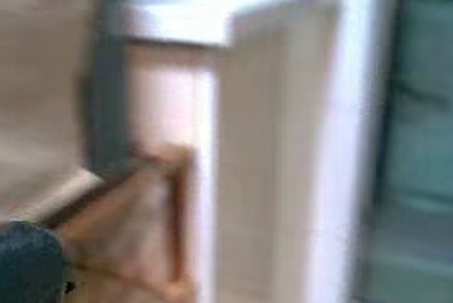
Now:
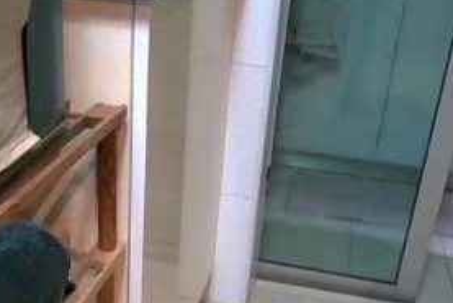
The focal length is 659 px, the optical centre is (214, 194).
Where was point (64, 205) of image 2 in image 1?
[140, 241]
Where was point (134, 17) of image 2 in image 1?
[202, 63]
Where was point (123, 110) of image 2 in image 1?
[189, 150]
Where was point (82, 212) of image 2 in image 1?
[155, 247]
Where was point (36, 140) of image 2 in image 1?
[92, 178]
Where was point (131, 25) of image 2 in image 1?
[200, 70]
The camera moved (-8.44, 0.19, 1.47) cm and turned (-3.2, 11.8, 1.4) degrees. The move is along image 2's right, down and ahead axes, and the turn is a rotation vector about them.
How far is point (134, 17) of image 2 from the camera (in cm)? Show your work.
Same point in image 1: (202, 63)
Lens distortion: small
Without the rotation = (202, 63) rotated by (3.2, -11.8, -1.4) degrees = (59, 22)
Parallax in x = 59 − 134 = -75 px
Pixels from centre = 59 − 214 = -155 px
Depth = (focal length × move right − pixels from centre × move ahead) / parallax = (659 × (-8.44) − (-155) × 1.47) / (-75) = (-5561.96 − (-227.85)) / (-75) = -5334.11 / (-75) = 71.1 cm
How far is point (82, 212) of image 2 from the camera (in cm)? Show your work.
Same point in image 1: (155, 247)
Lens distortion: small
Without the rotation = (155, 247) rotated by (3.2, -11.8, -1.4) degrees = (15, 215)
Parallax in x = 15 − 82 = -67 px
Pixels from centre = 15 − 214 = -199 px
Depth = (focal length × move right − pixels from centre × move ahead) / parallax = (659 × (-8.44) − (-199) × 1.47) / (-67) = (-5561.96 − (-292.53)) / (-67) = -5269.43 / (-67) = 78.6 cm
